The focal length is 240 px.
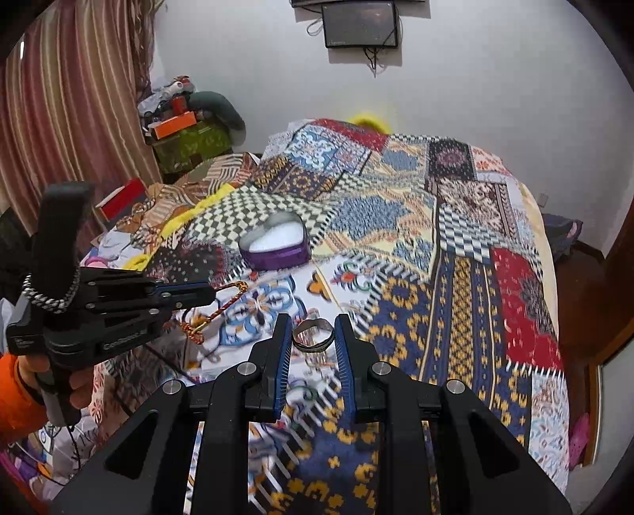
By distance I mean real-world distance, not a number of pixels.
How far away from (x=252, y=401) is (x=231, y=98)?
1.935 m

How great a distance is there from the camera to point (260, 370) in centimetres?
8.0

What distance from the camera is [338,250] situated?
1.088 feet

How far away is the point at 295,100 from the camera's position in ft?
4.343

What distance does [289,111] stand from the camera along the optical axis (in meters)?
1.394

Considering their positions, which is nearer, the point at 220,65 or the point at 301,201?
the point at 301,201

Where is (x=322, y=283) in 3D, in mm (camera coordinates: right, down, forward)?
(14, 22, 255)

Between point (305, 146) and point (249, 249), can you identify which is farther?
point (305, 146)

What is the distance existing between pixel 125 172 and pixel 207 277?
1763 mm

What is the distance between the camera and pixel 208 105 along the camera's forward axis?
1291 millimetres

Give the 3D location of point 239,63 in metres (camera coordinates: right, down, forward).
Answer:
(-0.479, -1.368, 1.220)

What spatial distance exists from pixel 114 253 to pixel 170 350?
75.4cm

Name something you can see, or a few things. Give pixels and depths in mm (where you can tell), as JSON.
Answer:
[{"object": "orange sleeve", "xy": [15, 396]}, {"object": "wide silver ring", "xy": [312, 336]}, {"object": "striped curtain", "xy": [67, 103]}, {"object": "dark screen", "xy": [359, 25]}, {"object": "bed", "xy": [455, 277], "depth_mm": 269}]

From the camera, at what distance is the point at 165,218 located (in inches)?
31.12

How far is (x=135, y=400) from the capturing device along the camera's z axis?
15.2cm

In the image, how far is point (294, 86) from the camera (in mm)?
1254

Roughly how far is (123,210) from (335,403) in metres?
1.302

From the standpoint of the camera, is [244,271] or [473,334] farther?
[244,271]
